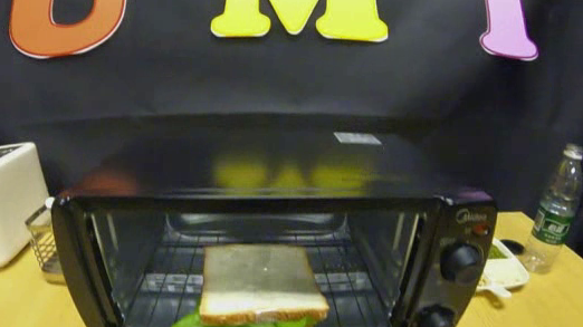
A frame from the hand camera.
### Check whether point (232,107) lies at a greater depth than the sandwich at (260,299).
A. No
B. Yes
B.

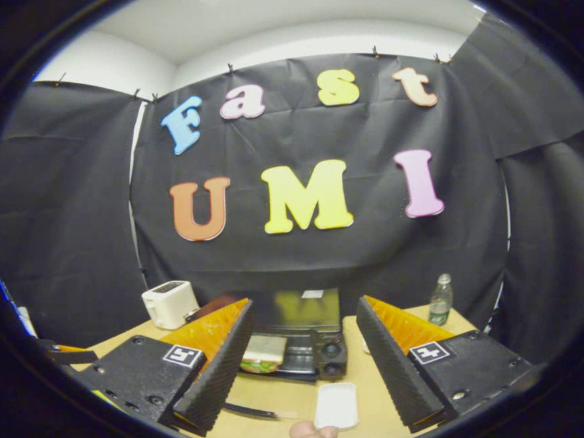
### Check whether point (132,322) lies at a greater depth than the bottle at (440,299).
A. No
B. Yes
B.

